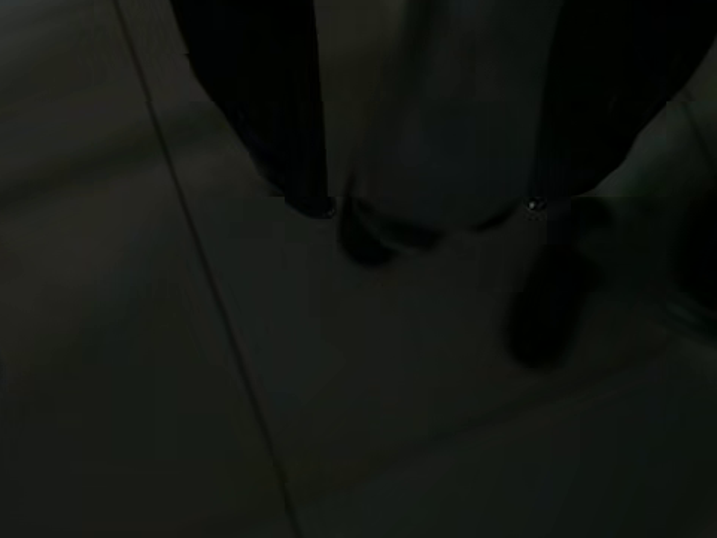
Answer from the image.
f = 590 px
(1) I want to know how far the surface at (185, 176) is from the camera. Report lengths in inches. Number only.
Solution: 25.5
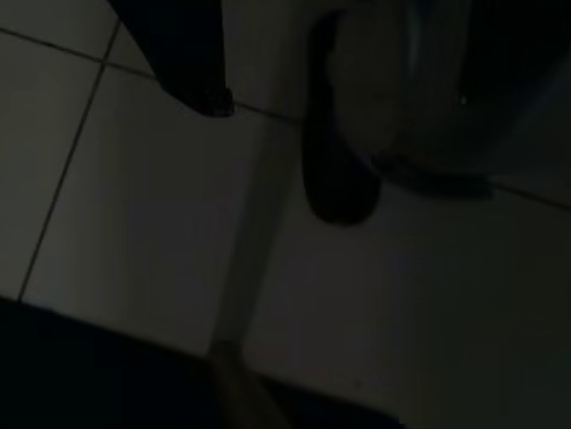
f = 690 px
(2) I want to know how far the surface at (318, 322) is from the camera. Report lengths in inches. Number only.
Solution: 25.3
